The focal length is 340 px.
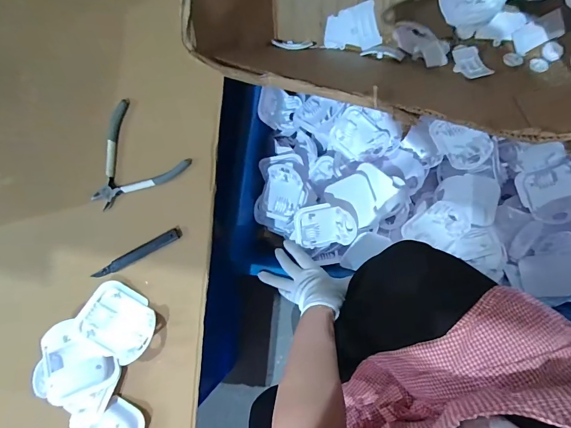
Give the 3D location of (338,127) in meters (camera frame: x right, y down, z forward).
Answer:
(0.105, -0.166, 0.663)

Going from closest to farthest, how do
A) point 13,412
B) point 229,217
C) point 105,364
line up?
point 105,364, point 229,217, point 13,412

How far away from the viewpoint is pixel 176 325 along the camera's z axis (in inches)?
19.28

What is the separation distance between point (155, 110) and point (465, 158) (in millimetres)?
533

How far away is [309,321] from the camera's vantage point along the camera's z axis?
479 millimetres

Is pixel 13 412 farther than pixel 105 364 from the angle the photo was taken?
Yes

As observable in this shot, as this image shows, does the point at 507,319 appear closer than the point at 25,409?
Yes

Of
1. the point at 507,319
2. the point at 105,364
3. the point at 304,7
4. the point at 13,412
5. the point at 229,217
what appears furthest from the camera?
the point at 13,412

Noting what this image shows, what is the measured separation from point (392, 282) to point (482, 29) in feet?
1.321

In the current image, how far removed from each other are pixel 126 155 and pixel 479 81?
20.17 inches

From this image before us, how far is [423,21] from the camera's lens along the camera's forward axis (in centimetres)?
52.6

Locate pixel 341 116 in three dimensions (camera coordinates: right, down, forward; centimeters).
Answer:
(11.2, -18.7, 66.5)

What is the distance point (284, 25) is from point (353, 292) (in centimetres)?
44.3

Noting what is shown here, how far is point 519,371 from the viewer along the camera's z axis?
0.330 meters

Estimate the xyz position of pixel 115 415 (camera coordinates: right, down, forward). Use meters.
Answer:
(-0.237, 0.284, 0.474)

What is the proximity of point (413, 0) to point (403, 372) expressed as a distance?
1.749 ft

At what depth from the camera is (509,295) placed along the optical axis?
369 millimetres

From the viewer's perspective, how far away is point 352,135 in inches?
26.35

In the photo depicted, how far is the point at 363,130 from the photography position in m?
0.673

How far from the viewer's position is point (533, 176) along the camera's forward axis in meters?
0.589

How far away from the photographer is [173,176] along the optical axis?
48.7 cm

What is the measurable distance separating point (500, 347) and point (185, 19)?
1.550ft
